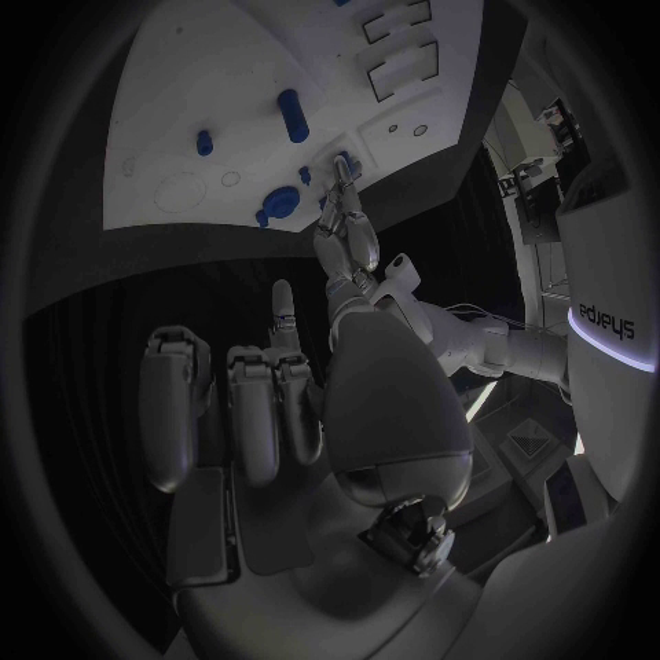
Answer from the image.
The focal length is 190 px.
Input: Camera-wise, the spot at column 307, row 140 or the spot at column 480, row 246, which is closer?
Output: The spot at column 307, row 140
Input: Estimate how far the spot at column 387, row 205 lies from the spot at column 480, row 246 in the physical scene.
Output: Approx. 1133 millimetres
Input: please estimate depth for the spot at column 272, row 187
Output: Approx. 236 millimetres
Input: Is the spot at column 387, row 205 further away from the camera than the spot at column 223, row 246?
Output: Yes
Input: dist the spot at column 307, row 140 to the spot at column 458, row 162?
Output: Approx. 375 millimetres
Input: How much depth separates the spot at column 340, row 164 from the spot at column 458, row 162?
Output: Approx. 91 millimetres
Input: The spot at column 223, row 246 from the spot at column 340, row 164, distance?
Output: Approx. 268 millimetres
